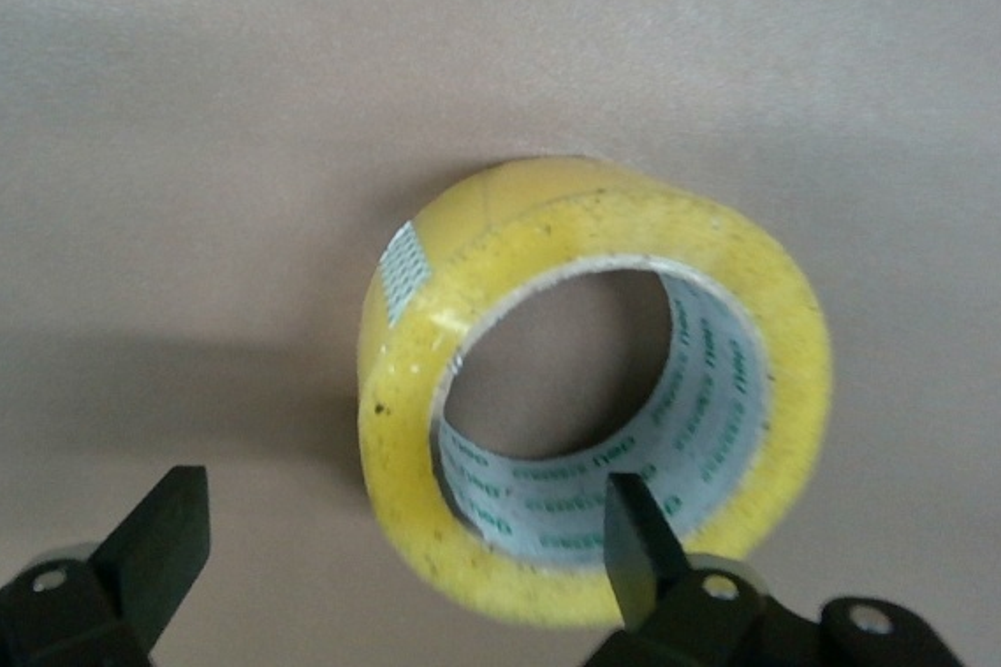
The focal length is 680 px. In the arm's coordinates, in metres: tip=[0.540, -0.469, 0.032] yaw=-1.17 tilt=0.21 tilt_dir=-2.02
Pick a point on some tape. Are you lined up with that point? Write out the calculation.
Tape: pixel (570, 219)
Spot straight below the gripper: (407, 510)
Gap right in the picture: about 0.033 m
Gap up in the picture: about 0.073 m
Picture right, in the arm's axes = (cos(yaw), sin(yaw)) = (cos(-1.17), sin(-1.17)) = (0.390, -0.921)
Picture up, in the arm's axes = (-sin(yaw), cos(yaw)) = (0.921, 0.390)
Move = gap right * picture right + gap up * picture up = 0.033 * (0.390, -0.921) + 0.073 * (0.921, 0.390) = (0.080, -0.002) m
Target = tip + move = (0.540, -0.469) + (0.080, -0.002) = (0.620, -0.471) m
Length of the move = sqrt(0.080^2 + (-0.002)^2) = 0.080 m
Lined up (within 0.02 m)? 0.080 >= 0.02, so no
